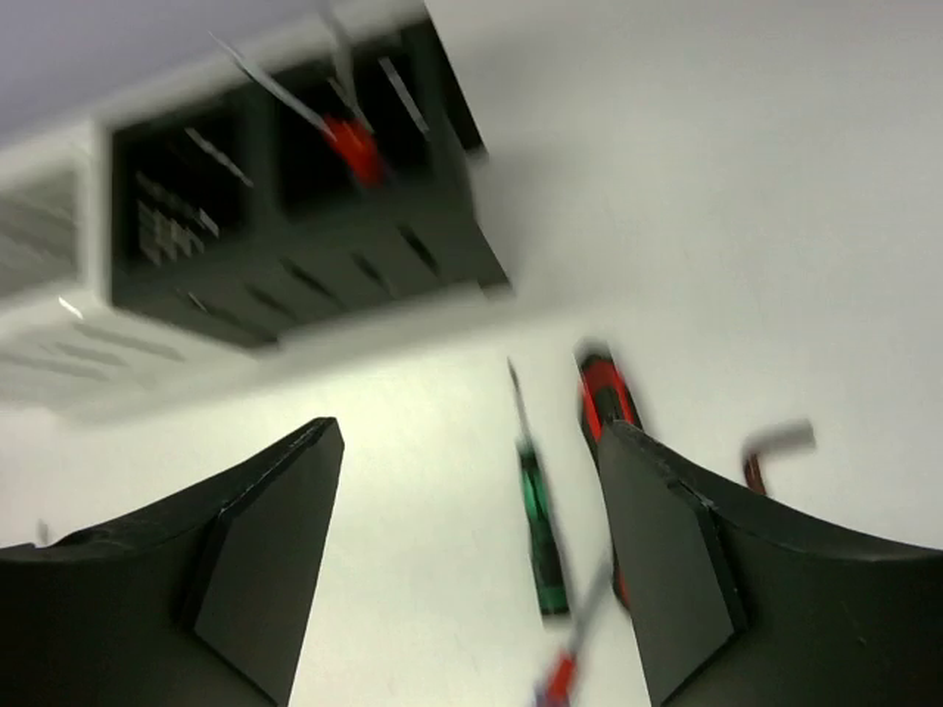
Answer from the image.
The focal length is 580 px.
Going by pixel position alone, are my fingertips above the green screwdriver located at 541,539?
yes
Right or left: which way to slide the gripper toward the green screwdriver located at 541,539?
right
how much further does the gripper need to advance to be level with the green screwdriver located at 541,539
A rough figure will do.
5cm
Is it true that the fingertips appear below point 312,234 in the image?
yes
